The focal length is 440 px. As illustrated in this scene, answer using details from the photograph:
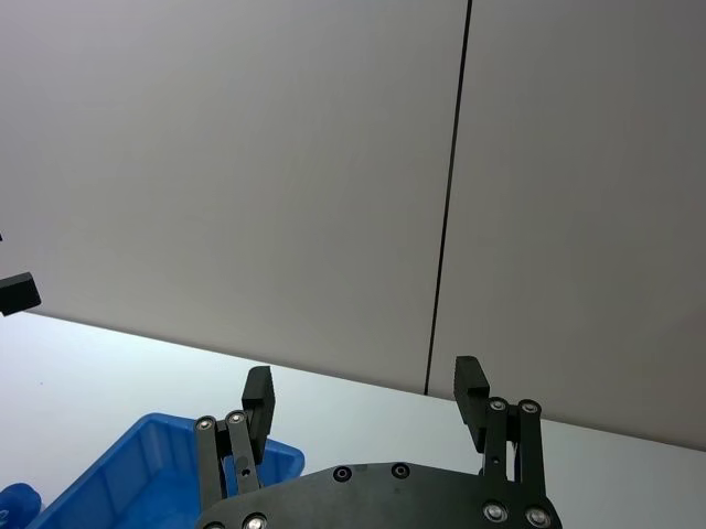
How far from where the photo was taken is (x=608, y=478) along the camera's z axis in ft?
1.519

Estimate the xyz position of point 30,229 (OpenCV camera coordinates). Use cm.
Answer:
(-49.9, -5.5, 67.0)

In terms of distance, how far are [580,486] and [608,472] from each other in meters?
0.042

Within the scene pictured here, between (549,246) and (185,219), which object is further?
(185,219)

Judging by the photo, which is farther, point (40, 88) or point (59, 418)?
point (40, 88)

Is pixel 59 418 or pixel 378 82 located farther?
pixel 59 418

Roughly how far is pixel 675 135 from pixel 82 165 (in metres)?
0.699

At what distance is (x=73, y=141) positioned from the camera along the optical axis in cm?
58.6

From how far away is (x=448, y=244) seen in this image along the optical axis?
49.5cm

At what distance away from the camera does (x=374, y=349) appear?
1.891 ft

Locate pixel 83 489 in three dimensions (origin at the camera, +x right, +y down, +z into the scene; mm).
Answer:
(-225, 190, 362)

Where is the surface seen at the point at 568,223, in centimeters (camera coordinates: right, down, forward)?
(22.6, -4.3, 44.8)

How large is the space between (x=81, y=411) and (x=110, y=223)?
10.15 inches

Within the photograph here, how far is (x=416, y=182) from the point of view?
1.575 ft

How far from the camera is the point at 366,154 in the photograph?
1.589 feet

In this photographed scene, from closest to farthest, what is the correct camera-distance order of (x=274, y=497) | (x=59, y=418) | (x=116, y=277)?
(x=274, y=497), (x=59, y=418), (x=116, y=277)

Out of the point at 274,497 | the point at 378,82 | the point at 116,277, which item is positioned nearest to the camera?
the point at 274,497

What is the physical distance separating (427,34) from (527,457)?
41.0 cm

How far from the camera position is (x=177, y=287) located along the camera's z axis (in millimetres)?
631

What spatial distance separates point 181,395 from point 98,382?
118 mm

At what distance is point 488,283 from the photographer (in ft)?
1.635

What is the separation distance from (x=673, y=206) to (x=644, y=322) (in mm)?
127

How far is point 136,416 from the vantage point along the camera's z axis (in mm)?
529
